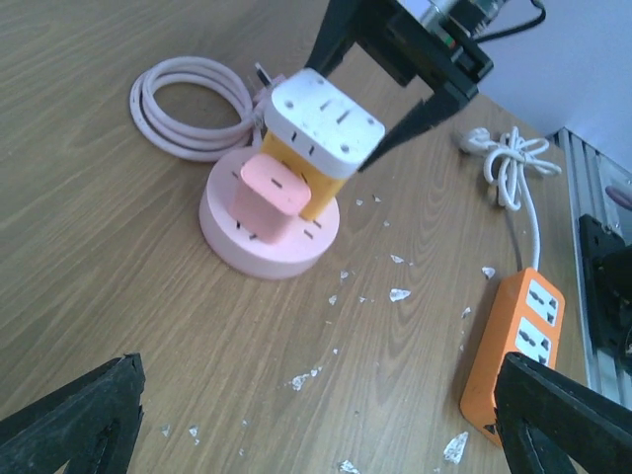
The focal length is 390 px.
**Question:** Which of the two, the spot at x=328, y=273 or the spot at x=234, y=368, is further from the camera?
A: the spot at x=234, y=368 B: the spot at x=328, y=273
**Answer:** B

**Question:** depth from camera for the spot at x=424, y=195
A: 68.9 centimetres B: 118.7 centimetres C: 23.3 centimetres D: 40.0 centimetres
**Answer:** D

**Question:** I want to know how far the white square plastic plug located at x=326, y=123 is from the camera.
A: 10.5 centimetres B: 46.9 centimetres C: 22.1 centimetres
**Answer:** C

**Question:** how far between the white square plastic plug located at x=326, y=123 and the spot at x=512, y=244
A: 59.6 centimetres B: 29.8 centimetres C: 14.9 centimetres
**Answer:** B

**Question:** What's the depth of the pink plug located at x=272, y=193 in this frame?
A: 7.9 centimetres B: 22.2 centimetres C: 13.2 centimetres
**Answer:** B

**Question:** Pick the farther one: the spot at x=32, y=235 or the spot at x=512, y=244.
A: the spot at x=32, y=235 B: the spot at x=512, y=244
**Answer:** B

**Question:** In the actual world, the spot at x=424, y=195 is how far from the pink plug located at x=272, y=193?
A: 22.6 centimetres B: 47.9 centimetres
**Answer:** A

